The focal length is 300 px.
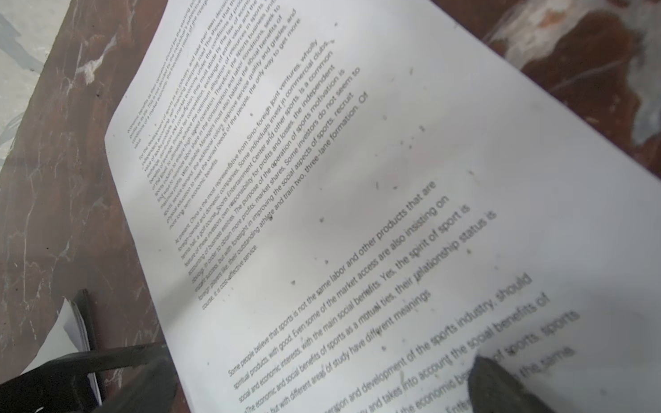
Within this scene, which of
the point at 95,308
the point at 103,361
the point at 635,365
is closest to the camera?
the point at 635,365

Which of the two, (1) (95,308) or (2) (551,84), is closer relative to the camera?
(2) (551,84)

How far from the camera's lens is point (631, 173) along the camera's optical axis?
0.083 meters

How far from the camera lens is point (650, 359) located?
0.265 ft

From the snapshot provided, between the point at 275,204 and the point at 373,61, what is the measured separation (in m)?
0.075

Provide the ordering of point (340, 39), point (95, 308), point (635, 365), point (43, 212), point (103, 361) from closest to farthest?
point (635, 365), point (340, 39), point (103, 361), point (95, 308), point (43, 212)

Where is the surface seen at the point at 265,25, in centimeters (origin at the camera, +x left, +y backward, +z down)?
(3.4, -15.4, -8.8)

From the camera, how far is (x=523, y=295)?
0.311ft

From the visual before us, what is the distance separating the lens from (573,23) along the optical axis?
9.0cm

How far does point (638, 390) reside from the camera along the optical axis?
0.082 m

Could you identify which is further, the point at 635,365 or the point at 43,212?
the point at 43,212

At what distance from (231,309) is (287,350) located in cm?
4.0

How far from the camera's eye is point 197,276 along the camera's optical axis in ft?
0.581

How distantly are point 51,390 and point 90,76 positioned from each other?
0.242m

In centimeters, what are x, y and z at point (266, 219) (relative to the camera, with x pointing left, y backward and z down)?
(3.3, -15.1, 0.6)

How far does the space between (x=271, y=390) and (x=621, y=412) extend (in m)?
0.126

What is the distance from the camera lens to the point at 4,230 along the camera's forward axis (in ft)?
1.350

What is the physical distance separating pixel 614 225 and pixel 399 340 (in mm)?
72

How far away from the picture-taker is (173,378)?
0.308 ft

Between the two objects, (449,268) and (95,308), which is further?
(95,308)

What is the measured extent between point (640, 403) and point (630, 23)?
9.3 centimetres

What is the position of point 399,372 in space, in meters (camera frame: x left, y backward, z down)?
(-0.025, -0.114, 0.057)

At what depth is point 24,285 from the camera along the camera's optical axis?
353 mm
